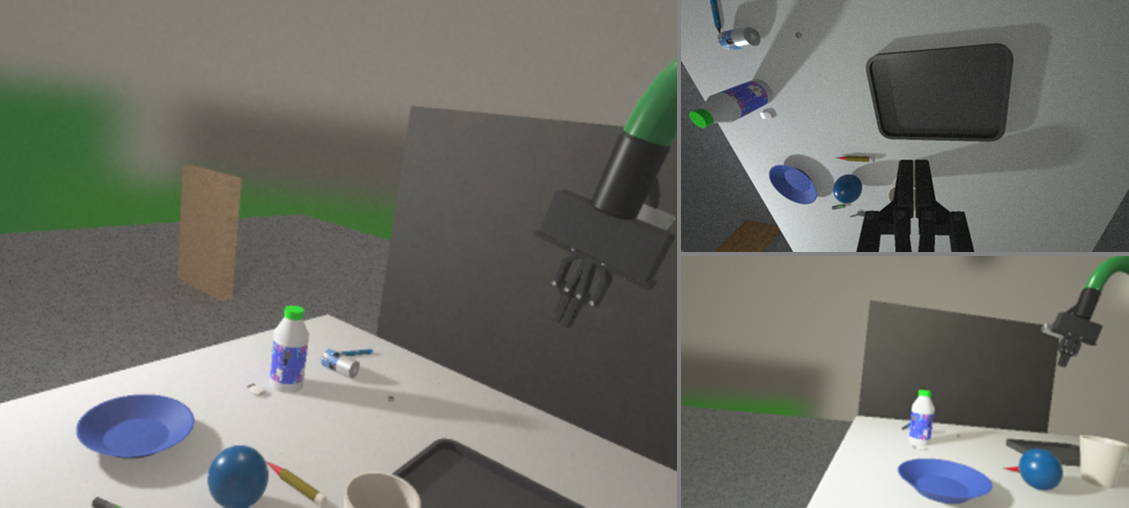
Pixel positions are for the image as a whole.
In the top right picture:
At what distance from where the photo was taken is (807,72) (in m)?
0.409

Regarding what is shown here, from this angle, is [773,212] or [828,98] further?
[773,212]

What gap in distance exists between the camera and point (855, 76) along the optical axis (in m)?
0.389

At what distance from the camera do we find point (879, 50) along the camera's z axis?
1.167 ft

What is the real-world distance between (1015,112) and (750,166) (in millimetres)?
688

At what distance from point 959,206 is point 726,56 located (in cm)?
59.2

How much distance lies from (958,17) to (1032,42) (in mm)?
109

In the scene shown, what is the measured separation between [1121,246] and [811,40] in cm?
233.7

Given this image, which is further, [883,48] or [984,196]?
[984,196]

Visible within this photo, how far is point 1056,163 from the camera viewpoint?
0.382 m

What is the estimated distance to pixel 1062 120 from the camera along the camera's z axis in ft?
1.123

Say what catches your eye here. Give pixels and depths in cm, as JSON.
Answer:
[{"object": "nut", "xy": [800, 35], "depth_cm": 37.0}, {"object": "plug", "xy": [767, 114], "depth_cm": 48.0}, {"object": "pen", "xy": [716, 15], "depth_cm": 38.5}, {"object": "marker", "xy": [858, 158], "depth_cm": 47.6}, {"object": "ball", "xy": [848, 189], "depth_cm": 47.0}, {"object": "bottle", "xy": [733, 103], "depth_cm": 37.6}]

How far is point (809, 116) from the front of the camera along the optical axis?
0.463 meters

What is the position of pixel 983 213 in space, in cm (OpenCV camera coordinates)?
(18.0, 20.0, 48.6)

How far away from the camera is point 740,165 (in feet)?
7.110

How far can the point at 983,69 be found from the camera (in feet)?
1.080

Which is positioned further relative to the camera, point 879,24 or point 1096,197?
point 1096,197

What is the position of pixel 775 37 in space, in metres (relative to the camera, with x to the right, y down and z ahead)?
(-0.235, -0.161, 0.388)
